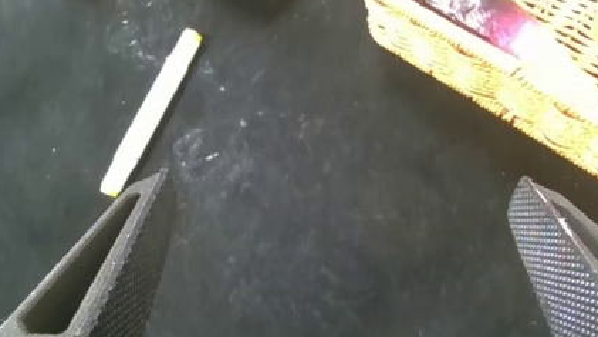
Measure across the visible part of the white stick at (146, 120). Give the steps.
True span ≈ 15.4 cm
Edges: (107, 193), (194, 32)
Span in pixels = √((194 − 107)² + (193 − 32)²) = 183 px
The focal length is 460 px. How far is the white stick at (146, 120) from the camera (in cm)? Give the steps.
Distance = focal length × true span ÷ span in pixels = 460 × 15.4 ÷ 183 = 38.7 cm
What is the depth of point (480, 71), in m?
0.257
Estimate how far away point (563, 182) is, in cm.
26.7
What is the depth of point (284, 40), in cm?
36.3
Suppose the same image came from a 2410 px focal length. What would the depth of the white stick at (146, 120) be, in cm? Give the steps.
Distance = focal length × true span ÷ span in pixels = 2410 × 15.4 ÷ 183 = 202.8 cm
